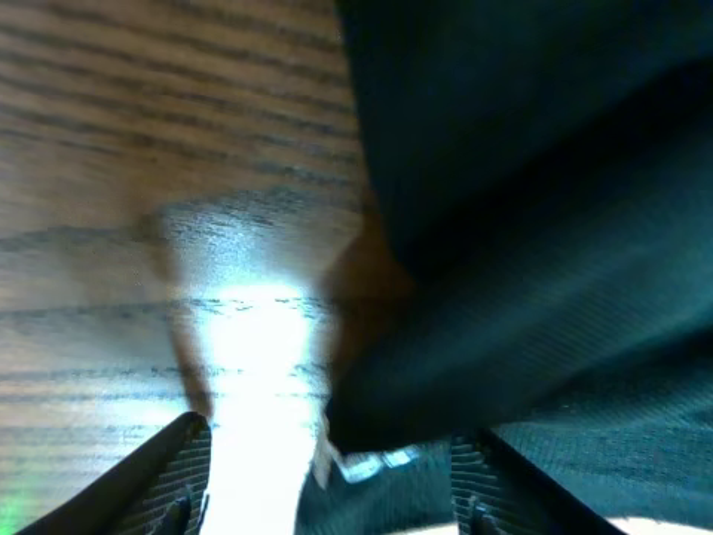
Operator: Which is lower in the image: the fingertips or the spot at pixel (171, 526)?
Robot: the spot at pixel (171, 526)
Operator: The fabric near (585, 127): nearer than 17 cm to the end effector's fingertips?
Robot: yes
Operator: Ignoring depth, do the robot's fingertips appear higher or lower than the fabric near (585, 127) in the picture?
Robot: lower
